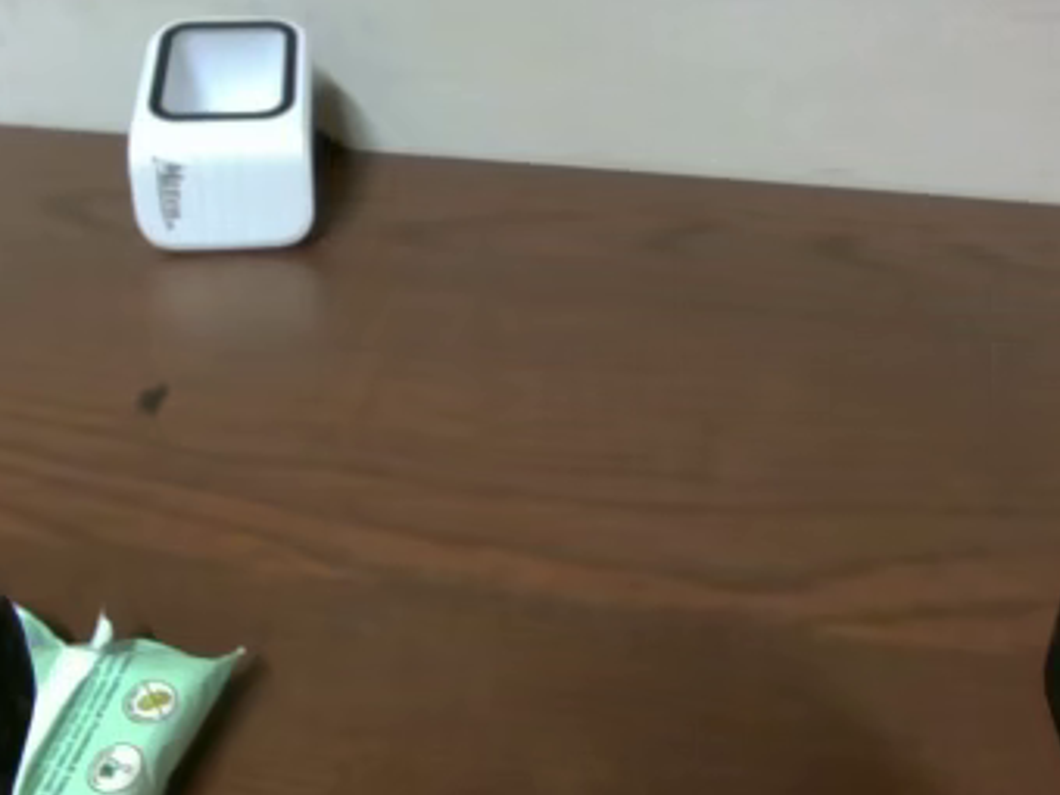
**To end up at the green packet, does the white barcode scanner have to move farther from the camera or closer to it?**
closer

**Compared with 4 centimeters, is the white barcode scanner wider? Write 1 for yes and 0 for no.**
1

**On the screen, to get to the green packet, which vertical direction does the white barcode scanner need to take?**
down

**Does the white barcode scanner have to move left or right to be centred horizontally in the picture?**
right

